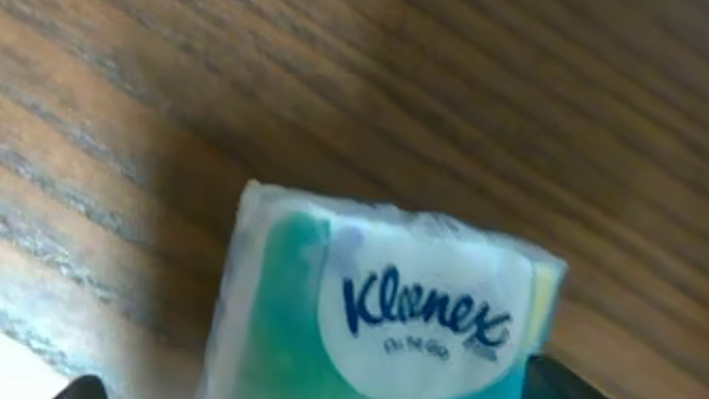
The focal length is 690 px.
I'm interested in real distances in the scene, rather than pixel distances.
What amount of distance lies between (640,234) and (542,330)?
0.157 feet

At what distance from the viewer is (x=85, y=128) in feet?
0.383

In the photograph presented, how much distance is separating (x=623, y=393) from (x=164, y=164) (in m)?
0.103

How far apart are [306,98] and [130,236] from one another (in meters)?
0.040

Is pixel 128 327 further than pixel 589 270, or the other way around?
pixel 589 270

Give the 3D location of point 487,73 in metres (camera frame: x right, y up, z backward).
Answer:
(0.025, 0.025, -0.135)

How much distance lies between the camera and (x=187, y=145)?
0.121 m

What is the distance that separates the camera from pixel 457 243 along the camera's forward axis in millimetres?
103

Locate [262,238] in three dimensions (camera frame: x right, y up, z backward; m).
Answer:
(-0.013, -0.005, -0.096)

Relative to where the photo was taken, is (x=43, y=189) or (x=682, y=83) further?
(x=682, y=83)

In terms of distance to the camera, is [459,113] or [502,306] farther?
[459,113]

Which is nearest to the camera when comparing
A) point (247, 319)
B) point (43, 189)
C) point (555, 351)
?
point (247, 319)

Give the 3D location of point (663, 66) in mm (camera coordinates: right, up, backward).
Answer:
(63, 27, -145)

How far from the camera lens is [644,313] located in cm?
14.7

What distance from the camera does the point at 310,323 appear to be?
0.316 feet

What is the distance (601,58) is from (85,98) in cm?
10.0

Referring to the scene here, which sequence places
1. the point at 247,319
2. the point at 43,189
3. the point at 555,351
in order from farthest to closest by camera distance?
the point at 555,351 > the point at 43,189 > the point at 247,319

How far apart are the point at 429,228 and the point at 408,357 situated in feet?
0.062

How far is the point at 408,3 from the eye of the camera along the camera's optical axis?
0.130m

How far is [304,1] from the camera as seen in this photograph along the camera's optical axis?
0.125 m

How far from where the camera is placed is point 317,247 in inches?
3.80

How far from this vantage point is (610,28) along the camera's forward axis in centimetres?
14.1

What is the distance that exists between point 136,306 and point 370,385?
0.047 m
